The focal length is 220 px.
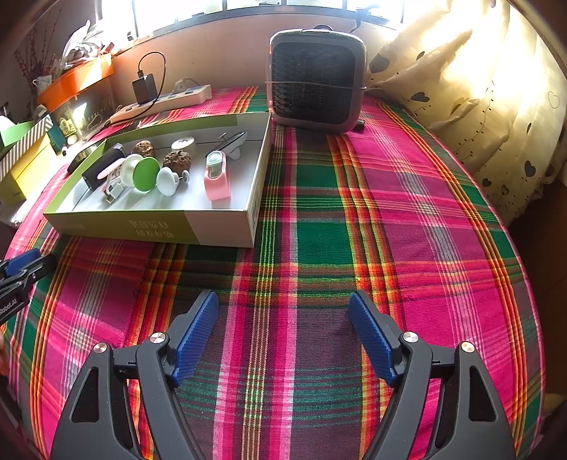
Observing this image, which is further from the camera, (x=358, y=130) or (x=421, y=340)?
(x=358, y=130)

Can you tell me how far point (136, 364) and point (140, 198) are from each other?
0.17m

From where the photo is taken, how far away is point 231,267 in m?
0.13

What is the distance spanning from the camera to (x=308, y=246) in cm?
14.3

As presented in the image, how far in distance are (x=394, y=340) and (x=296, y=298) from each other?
0.209 feet

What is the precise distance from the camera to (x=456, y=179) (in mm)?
203

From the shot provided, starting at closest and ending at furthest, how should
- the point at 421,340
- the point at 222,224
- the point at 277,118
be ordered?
the point at 421,340, the point at 222,224, the point at 277,118

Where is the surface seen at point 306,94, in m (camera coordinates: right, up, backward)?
(0.028, 0.161, -0.207)

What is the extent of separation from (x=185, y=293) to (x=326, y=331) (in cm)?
8.7

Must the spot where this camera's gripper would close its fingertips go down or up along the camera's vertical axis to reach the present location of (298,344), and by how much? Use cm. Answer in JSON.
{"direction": "down", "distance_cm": 2.0}

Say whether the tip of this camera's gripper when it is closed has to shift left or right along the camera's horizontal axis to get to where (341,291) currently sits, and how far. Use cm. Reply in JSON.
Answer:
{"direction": "right", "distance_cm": 3.4}

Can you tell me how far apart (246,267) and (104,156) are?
0.23 meters

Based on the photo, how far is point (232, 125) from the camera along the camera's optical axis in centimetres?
20.9

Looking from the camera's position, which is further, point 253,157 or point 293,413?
point 253,157

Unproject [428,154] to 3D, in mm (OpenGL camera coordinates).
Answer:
(202, 113, -234)

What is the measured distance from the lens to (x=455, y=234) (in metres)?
0.15

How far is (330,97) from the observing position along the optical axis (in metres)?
0.20

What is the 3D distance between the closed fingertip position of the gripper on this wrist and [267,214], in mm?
63

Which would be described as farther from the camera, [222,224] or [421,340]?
[222,224]

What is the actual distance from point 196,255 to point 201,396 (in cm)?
9.0

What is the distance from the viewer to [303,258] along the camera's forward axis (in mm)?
137

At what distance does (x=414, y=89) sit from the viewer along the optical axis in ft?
1.06

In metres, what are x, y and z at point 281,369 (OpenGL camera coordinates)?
(0.000, -0.068, -0.097)

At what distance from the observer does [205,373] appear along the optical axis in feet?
0.31

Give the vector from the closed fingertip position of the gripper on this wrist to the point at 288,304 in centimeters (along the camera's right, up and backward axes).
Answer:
(0.3, -0.2, 1.0)

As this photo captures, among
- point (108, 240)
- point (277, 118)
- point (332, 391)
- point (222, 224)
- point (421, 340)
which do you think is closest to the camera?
point (421, 340)

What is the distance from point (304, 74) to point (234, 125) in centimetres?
9.7
